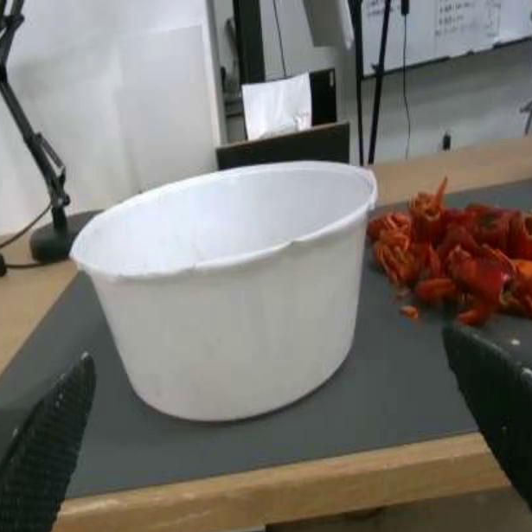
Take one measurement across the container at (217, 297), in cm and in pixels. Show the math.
True span ~ 16.9 cm
Edge pixels: (109, 325), (361, 262)
Span in pixels = sqrt((361 - 109)**2 + (325 - 262)**2) = 260 px
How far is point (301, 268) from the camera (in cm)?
24.3
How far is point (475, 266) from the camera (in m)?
0.323
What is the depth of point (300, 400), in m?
0.291
